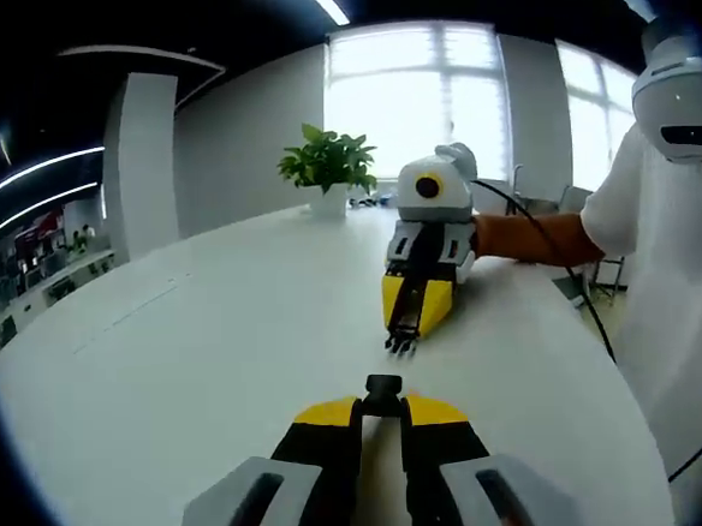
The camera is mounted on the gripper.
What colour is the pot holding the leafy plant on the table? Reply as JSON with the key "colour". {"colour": "white"}
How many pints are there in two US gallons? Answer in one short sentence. There are 16 pints in two US gallons.
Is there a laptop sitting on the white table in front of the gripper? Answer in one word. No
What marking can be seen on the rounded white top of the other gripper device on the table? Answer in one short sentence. It has a yellow circle with a dark centre.
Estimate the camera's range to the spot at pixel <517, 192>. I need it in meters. 1.798 m
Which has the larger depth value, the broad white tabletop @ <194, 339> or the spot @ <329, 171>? The spot @ <329, 171>
